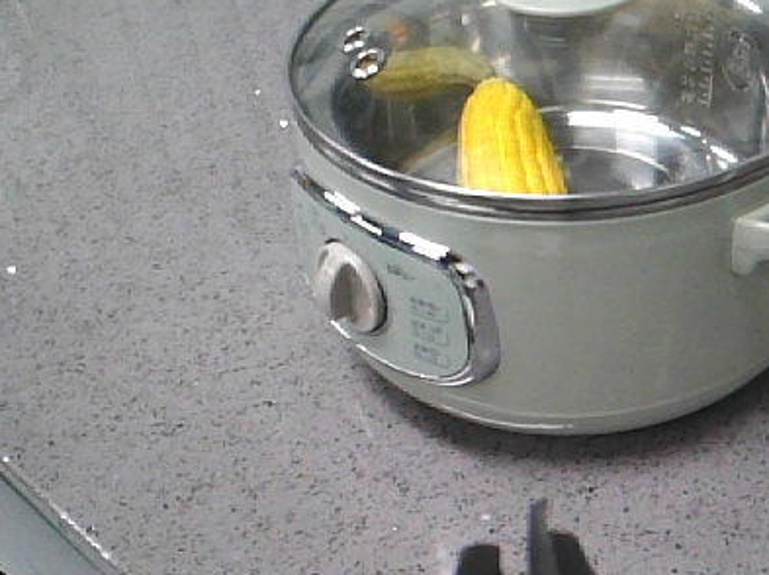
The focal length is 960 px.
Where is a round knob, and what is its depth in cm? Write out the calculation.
Location: (347, 290)
Edges: (318, 260), (382, 324)
Size in the image = √((382 − 318)² + (324 − 260)²) = 91 px
True size ≈ 3.7 cm
Distance = focal length × true size ÷ size in the image = 960 × 3.7 ÷ 91 = 39.0 cm
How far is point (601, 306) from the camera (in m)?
0.356
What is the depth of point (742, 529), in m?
0.398
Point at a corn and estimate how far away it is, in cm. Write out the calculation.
Location: (507, 157)
Edges: (458, 135), (548, 135)
Size in the image = 548 − 458 = 90 px
True size ≈ 4.3 cm
Distance = focal length × true size ÷ size in the image = 960 × 4.3 ÷ 90 = 45.9 cm
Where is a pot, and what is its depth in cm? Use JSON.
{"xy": [681, 61], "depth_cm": 48.9}
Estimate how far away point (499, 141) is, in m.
0.446
